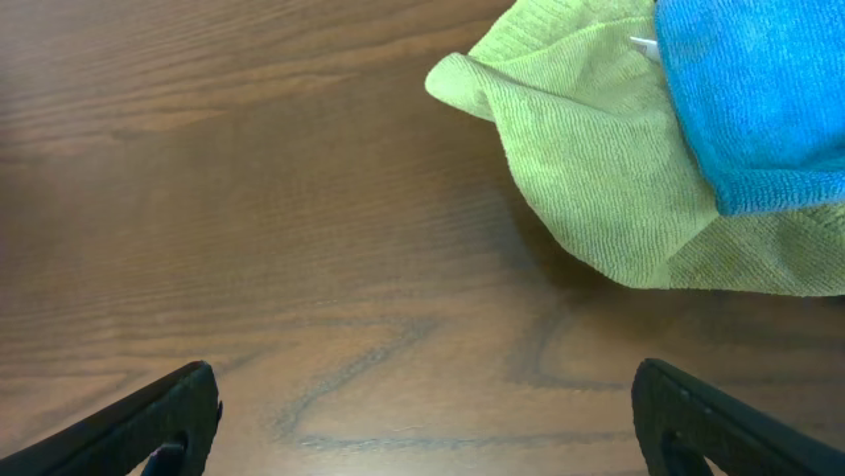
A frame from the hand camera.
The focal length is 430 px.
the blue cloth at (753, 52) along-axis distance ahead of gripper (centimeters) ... 14.1
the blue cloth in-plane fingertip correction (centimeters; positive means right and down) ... 15.2, -6.7
